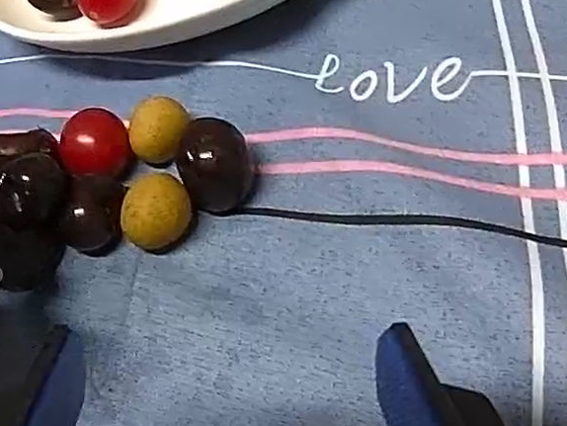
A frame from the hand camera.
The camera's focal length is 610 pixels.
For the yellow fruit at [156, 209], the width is 2.6 cm.
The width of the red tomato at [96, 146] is 3.0 cm.
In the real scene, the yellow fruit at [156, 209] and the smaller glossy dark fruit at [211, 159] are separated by 2.7 cm, point to point.
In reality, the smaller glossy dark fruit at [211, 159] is 2.9 cm wide.
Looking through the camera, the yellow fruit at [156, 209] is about 21.7 cm away.
